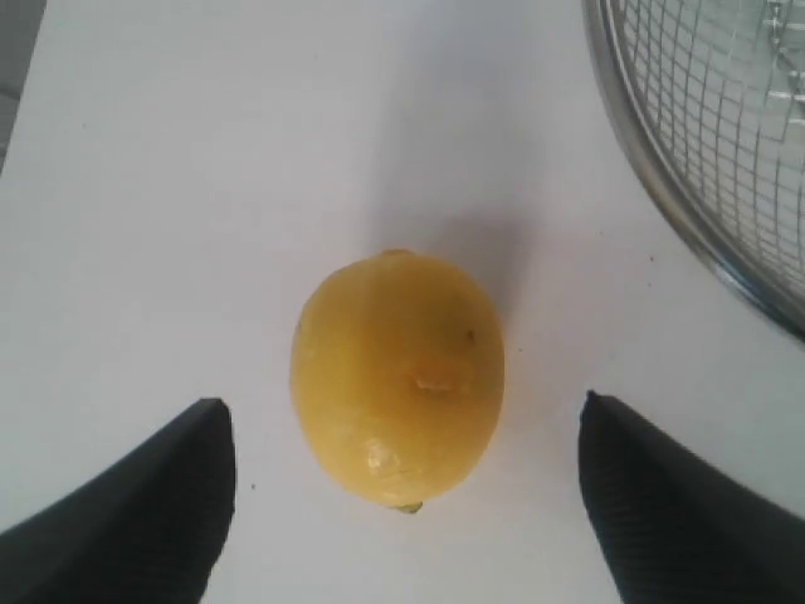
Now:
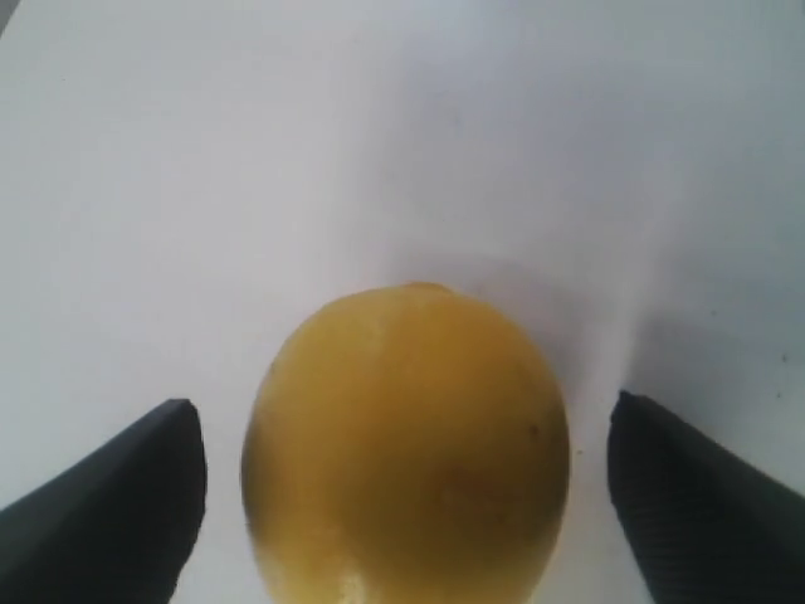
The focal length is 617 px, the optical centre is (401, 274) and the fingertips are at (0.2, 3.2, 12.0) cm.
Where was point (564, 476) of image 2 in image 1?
[499, 368]
